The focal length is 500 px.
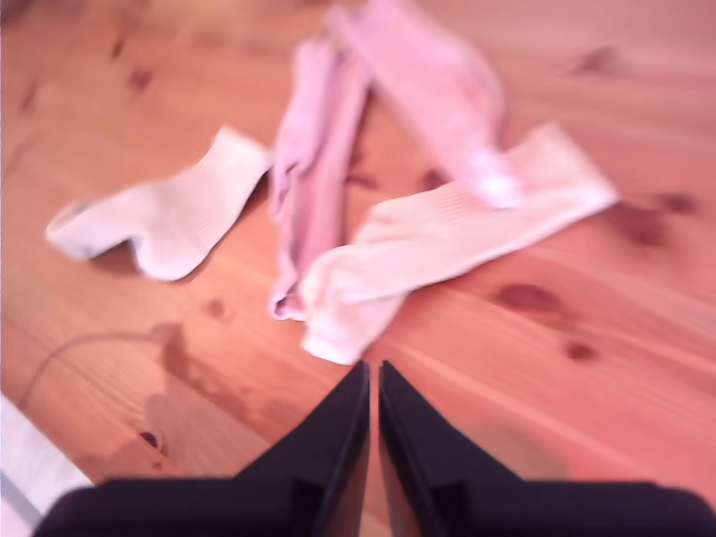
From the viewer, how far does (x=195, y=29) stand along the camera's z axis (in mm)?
542

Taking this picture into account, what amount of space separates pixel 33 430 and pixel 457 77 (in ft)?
1.371

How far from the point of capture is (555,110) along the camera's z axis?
0.359 metres

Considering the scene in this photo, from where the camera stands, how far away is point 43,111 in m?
0.563

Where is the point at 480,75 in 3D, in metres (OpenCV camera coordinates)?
(0.089, -0.152, 0.394)

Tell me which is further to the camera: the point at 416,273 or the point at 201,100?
the point at 201,100

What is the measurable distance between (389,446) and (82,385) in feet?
1.162

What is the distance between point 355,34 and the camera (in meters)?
0.432

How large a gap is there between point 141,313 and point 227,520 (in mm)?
376

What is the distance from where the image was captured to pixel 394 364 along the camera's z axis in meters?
0.312

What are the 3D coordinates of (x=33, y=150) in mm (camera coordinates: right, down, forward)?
(-351, -128, 536)

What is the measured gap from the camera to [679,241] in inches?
11.52

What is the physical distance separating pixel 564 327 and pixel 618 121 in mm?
151

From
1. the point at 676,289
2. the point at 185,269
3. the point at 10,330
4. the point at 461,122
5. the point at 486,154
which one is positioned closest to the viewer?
the point at 676,289

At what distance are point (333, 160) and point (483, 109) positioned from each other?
0.119 meters

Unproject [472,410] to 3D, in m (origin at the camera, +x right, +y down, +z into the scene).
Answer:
(0.060, 0.078, 0.287)

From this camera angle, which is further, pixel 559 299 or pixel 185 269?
pixel 185 269

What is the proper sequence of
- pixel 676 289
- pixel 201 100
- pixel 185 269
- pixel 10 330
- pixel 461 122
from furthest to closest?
pixel 201 100
pixel 10 330
pixel 185 269
pixel 461 122
pixel 676 289

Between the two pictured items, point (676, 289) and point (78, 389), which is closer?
point (676, 289)

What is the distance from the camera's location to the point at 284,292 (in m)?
0.330

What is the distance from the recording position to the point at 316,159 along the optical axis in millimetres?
390

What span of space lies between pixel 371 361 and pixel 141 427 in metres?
0.169

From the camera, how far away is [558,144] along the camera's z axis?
342mm
